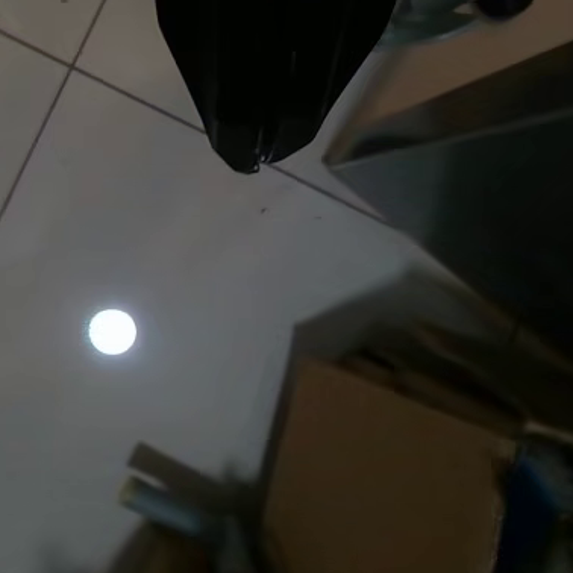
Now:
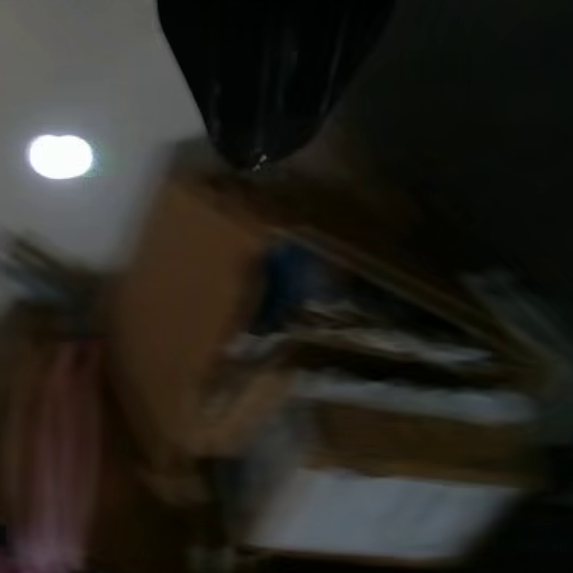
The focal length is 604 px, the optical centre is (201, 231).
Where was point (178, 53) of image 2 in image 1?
on the gripper
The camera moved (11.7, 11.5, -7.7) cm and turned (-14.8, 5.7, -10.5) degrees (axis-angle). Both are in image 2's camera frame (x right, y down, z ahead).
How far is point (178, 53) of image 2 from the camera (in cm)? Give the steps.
Match in image 1: it moves with the camera, so can't triangulate
Depth by eye ≈ 8.1 cm
